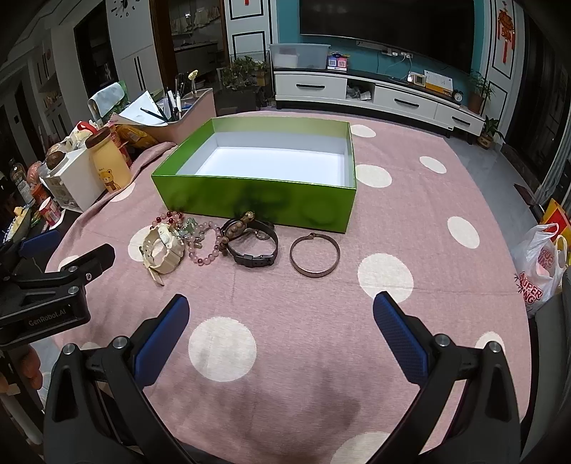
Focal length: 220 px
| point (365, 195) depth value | 0.329 meters. |
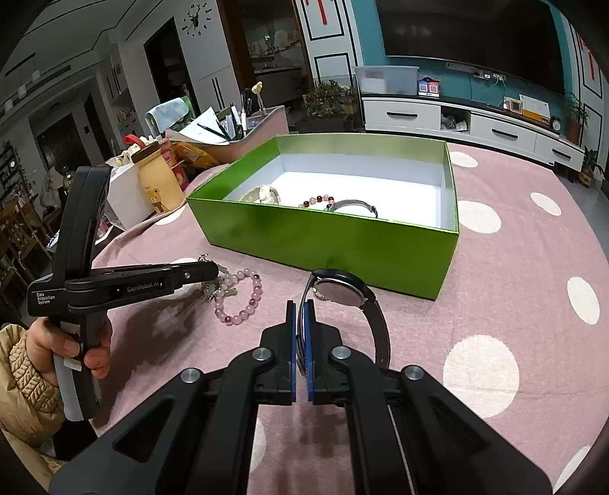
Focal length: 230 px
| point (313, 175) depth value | 0.383 meters. |
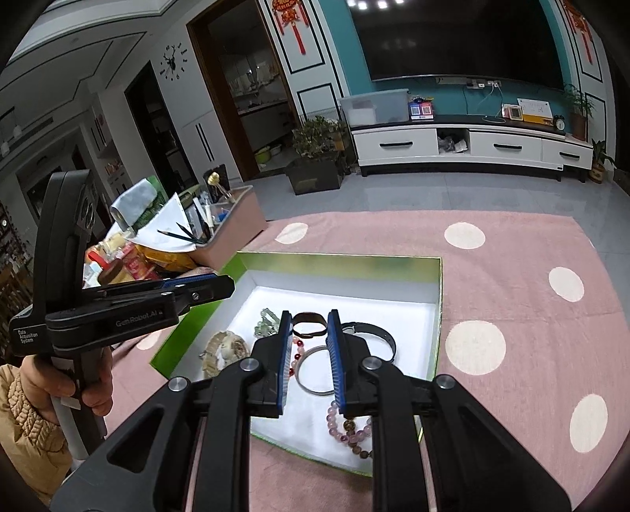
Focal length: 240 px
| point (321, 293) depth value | 0.330 meters. |
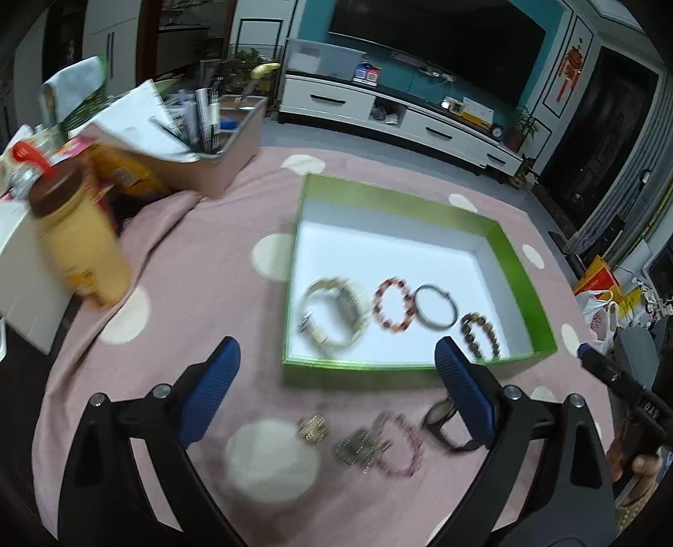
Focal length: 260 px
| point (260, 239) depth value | 0.288 meters. |
